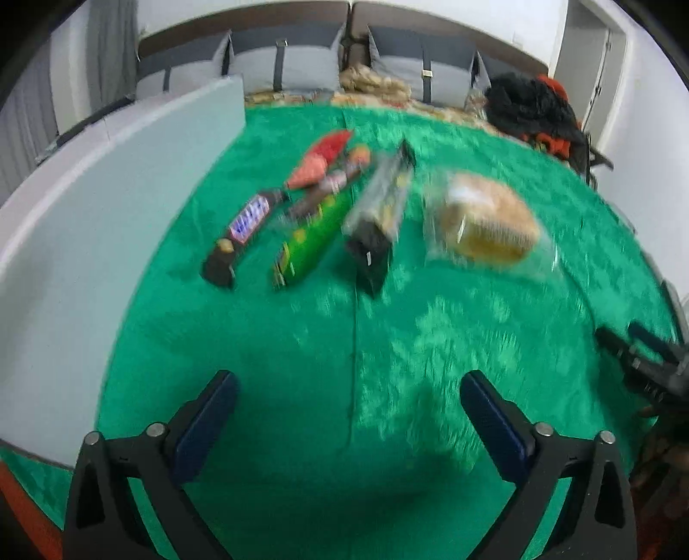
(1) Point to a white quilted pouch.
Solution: Can't see any white quilted pouch
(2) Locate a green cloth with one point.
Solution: [301, 366]
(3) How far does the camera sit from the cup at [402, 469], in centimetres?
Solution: Not in this picture
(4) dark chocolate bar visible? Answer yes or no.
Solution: Yes
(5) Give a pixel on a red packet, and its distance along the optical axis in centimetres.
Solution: [321, 159], 23.3 cm
